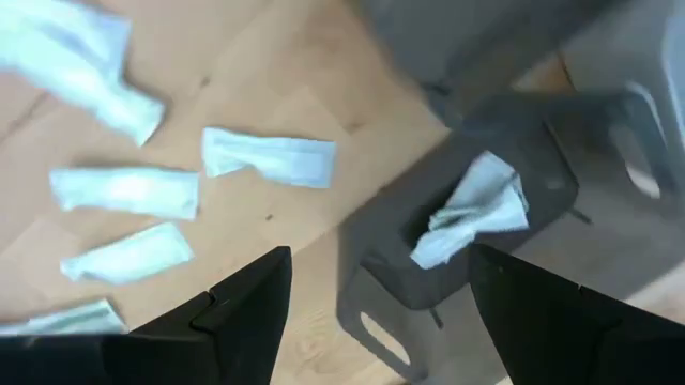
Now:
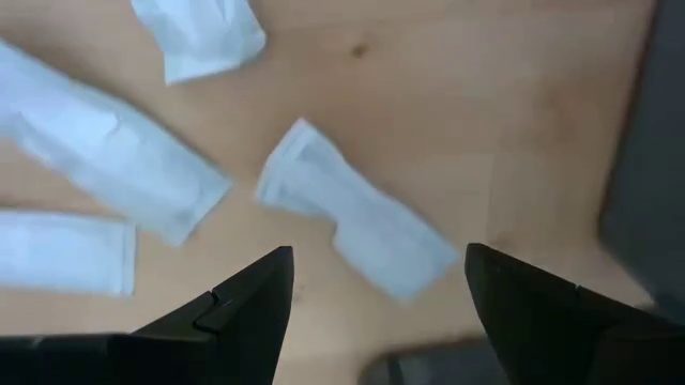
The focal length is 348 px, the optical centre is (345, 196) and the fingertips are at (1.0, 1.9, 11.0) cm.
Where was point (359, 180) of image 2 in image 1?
[248, 138]
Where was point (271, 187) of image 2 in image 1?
[213, 167]
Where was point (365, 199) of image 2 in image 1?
[258, 145]
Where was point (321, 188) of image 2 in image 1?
[235, 153]
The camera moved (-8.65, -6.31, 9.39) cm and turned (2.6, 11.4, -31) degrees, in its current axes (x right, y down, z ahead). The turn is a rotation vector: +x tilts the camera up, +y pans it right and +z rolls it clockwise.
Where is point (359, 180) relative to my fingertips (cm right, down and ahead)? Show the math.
Match in image 1: (248, 138)
Lens distortion: small
Without the rotation = (248, 138) rotated by (-2.6, -11.4, 31) degrees = (217, 87)
Shift in x = 217 - 359 = -142 px
Pixels from centre = 217 - 345 = -128 px
Depth = (focal length × move right - pixels from centre × move ahead) / shift = (348 × (-8.65) - (-128) × 9.39) / (-142) = (-3010.2 - (-1201.92)) / (-142) = -1808.28 / (-142) = 12.7 cm
Right of the camera = (x - centre x) × depth / focal length = (359 - 345) × 12.7 / 348 = 0.5 cm
Down from the camera = (y - centre y) × depth / focal length = (180 - 196) × 12.7 / 348 = -0.6 cm
Offset = (right, down, depth) - fingertips = (0.5, -0.6, 12.7) - (1.0, 1.9, 11.0) = (-0.5, -2.5, 1.7) cm
Between the fingers? no
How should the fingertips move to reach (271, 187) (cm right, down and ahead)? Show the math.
Match in image 1: (213, 167)
Lens distortion: small
Without the rotation = (213, 167) rotated by (-2.6, -11.4, 31) degrees = (165, 92)
Shift in x = 165 - 271 = -106 px
Pixels from centre = 165 - 345 = -180 px
Depth = (focal length × move right - pixels from centre × move ahead) / shift = (348 × (-8.65) - (-180) × 9.39) / (-106) = (-3010.2 - (-1690.2)) / (-106) = -1320 / (-106) = 12.5 cm
Right of the camera = (x - centre x) × depth / focal length = (271 - 345) × 12.5 / 348 = -2.7 cm
Down from the camera = (y - centre y) × depth / focal length = (187 - 196) × 12.5 / 348 = -0.3 cm
Offset = (right, down, depth) - fingertips = (-2.7, -0.3, 12.5) - (1.0, 1.9, 11.0) = (-3.7, -2.2, 1.5) cm
Between the fingers? no
